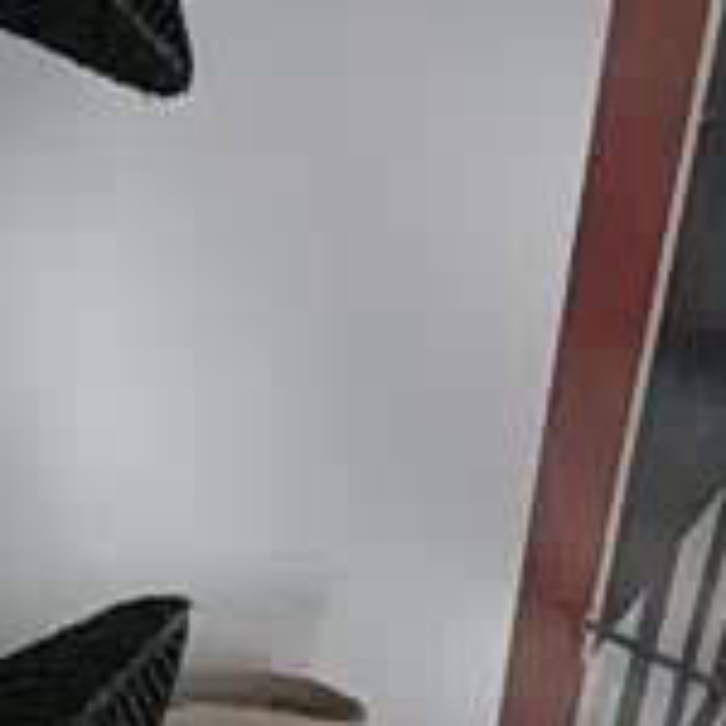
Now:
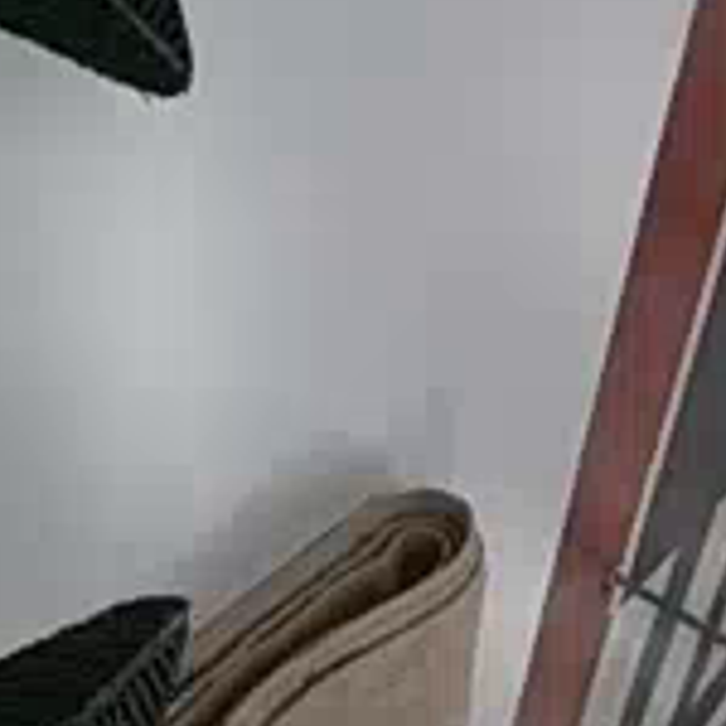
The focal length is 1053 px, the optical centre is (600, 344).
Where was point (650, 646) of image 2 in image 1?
[627, 690]
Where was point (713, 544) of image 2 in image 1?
[681, 582]
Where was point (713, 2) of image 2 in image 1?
[633, 48]
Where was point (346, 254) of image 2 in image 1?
[274, 329]
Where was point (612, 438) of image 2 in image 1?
[570, 485]
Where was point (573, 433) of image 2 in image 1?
[522, 485]
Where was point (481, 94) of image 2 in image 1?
[398, 161]
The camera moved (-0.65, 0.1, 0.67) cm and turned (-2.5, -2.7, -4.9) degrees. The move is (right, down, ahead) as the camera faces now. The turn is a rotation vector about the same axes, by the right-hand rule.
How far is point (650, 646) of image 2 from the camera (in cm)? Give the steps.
In image 1: (627, 690)
Lens distortion: small
With the camera's turn undone = (627, 690) rotated by (2.5, 2.7, 4.9) degrees = (649, 643)
Disparity in y = 643 - 646 = -3 px, too small to triangulate
Depth by eye ≈ 477.4 cm
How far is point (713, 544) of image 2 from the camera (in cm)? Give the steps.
In image 1: (681, 582)
Lens distortion: small
With the camera's turn undone = (681, 582) rotated by (2.5, 2.7, 4.9) degrees = (712, 543)
Disparity in x = 712 - 713 = -1 px, too small to triangulate
Depth by eye ≈ 493.9 cm
